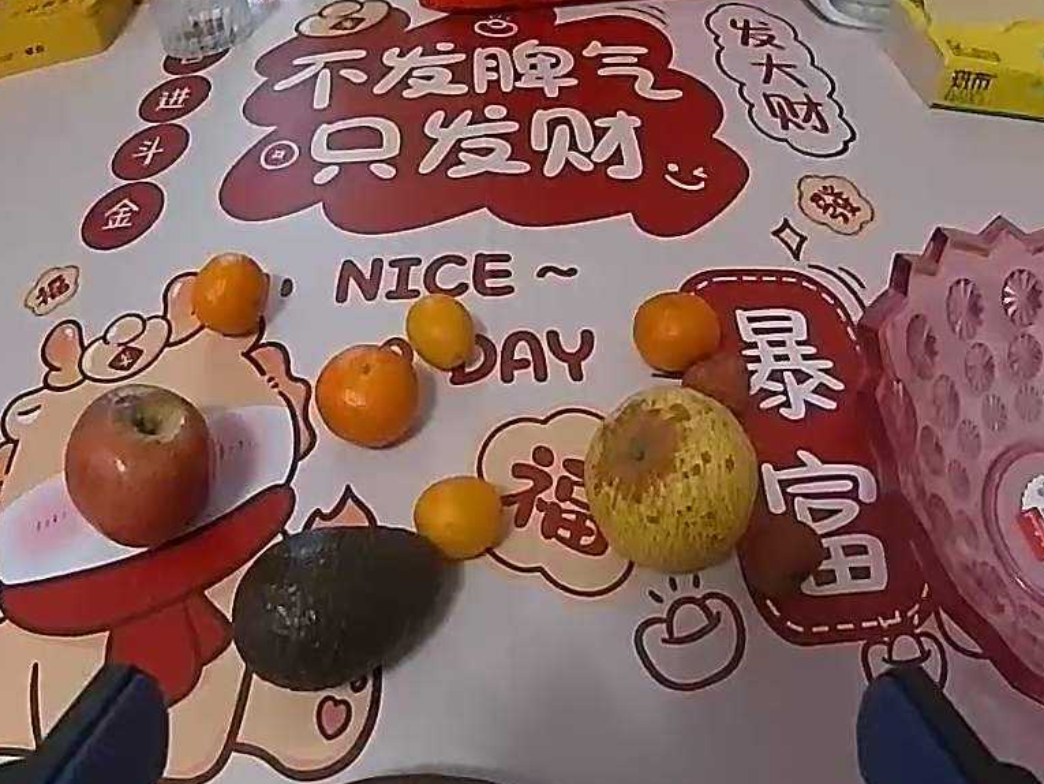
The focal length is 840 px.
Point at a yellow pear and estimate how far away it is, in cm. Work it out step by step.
Position in the image: (673, 478)
Endpoints: (672, 384), (672, 574)
Size in the image = 574 - 384 = 190 px
Actual size ≈ 7.0 cm
Distance from the camera = focal length · actual size / size in the image = 840 · 7.0 / 190 = 30.9 cm
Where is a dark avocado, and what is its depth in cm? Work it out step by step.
Position in the image: (339, 605)
Endpoints: (335, 525), (352, 685)
Size in the image = √((352 - 335)² + (685 - 525)²) = 161 px
Actual size ≈ 5.7 cm
Distance from the camera = focal length · actual size / size in the image = 840 · 5.7 / 161 = 29.7 cm
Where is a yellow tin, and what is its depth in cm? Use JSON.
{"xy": [32, 28], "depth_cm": 57.0}
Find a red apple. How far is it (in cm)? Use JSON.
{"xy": [137, 465], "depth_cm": 30.4}
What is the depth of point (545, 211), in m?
0.46
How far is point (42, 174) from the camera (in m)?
0.50
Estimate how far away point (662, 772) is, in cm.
28.5
